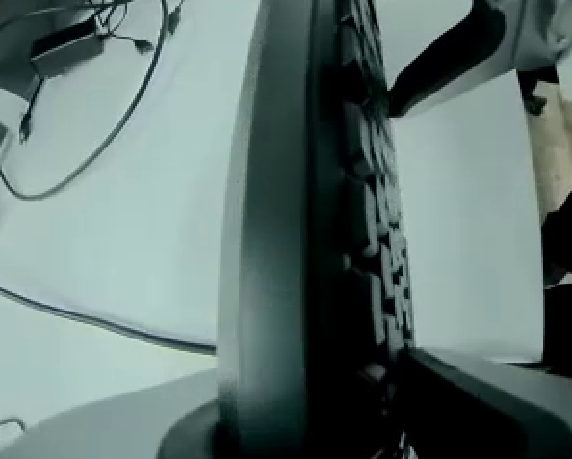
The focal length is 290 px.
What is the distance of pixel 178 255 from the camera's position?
21.2 centimetres

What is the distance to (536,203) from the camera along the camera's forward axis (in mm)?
149

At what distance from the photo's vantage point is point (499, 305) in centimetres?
14.4

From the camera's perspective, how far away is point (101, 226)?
0.240 metres

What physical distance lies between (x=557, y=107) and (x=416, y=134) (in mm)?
1298

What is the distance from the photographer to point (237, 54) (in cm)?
24.8

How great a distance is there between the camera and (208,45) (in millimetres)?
264

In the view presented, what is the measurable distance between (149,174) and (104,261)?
3.07 inches

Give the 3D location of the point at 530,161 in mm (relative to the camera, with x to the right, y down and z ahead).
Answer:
(171, -48, 155)

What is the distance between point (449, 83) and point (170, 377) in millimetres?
259

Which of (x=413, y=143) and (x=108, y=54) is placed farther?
(x=108, y=54)

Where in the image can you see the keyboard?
(314, 186)

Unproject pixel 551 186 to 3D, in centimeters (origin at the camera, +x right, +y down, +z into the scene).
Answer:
(97.7, -15.3, 78.5)

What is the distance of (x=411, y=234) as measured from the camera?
0.169m

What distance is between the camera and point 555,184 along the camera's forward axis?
0.781 meters

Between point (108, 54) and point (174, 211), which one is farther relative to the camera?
point (108, 54)

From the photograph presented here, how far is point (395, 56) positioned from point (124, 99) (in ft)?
0.870

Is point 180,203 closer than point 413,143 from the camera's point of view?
No
